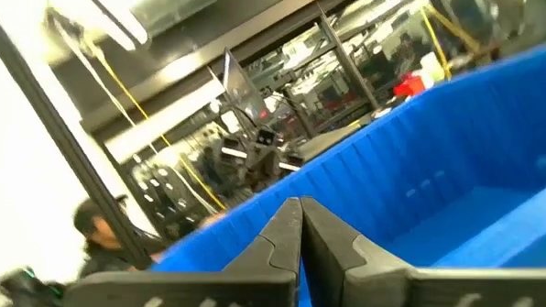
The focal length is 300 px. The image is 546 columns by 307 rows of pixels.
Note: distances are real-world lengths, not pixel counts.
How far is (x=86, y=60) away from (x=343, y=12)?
3.26m

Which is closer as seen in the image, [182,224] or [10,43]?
[10,43]

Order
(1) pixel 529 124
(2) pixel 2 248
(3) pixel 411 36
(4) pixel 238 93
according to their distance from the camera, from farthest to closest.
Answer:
(3) pixel 411 36 → (2) pixel 2 248 → (4) pixel 238 93 → (1) pixel 529 124

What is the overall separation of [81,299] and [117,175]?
3931mm

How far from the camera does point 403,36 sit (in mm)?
3992

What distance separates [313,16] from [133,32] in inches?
93.67

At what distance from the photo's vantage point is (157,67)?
3.55m

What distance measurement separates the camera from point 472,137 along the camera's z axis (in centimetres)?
50.7

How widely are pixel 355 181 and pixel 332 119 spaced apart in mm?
3409

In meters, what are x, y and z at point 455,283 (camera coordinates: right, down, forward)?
(0.022, 0.016, 0.035)

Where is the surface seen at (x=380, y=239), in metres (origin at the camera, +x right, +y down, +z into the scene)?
(0.190, 0.152, 0.522)

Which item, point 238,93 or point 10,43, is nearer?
point 10,43

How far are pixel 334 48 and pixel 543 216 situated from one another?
4042mm

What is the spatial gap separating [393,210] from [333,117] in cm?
341.2

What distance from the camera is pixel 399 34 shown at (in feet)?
13.09

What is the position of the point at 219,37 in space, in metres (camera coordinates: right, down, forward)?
(-0.653, -1.414, 3.623)

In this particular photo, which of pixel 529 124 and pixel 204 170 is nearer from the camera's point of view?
pixel 529 124

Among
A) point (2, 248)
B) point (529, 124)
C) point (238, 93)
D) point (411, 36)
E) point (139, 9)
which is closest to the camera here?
point (529, 124)

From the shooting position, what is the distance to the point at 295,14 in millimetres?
3756

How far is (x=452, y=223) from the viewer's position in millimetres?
478

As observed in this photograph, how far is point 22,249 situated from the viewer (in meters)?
2.38

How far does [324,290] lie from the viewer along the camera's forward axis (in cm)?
7.3

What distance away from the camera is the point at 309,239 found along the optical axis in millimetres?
85
